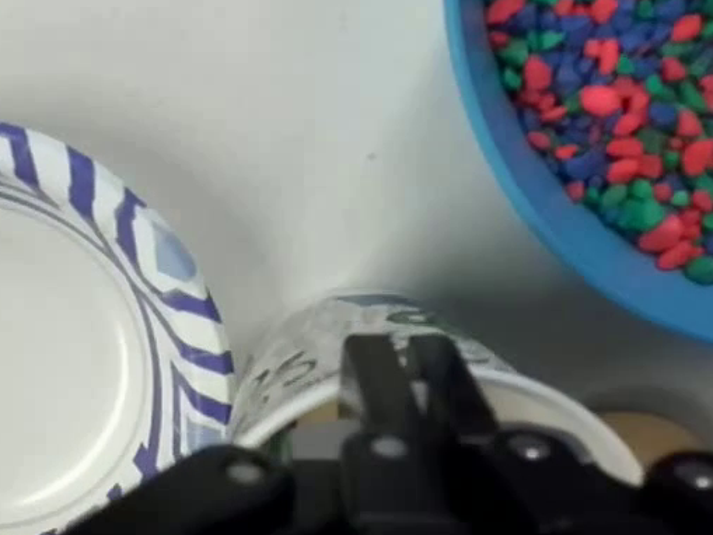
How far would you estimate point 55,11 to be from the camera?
26.9 centimetres

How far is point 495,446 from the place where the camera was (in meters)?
0.133

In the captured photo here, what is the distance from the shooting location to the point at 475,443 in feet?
0.447

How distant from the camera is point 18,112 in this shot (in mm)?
275

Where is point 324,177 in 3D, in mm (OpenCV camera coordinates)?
(-10, -25, 290)

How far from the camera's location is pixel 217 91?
280mm

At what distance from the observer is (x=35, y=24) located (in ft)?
0.885

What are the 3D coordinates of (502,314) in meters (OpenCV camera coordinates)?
(0.041, 0.014, 0.308)

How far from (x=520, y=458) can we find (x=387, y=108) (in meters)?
0.172

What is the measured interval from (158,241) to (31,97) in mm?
66

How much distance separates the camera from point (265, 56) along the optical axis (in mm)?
279

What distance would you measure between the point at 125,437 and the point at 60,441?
1.9 cm

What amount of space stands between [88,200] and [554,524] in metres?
0.162

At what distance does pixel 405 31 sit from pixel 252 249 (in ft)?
0.237

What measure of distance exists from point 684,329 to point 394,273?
86mm

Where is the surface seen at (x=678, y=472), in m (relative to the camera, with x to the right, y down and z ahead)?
(0.037, 0.024, 0.127)

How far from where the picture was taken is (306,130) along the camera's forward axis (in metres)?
0.286

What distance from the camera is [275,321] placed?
0.980ft
